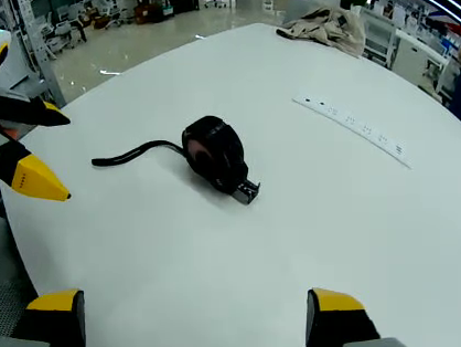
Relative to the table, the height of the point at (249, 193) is 1.6 centimeters.
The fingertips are 12.3 centimeters off the table.
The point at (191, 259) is 0.0 centimeters above the table.
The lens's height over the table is 26.0 centimeters.
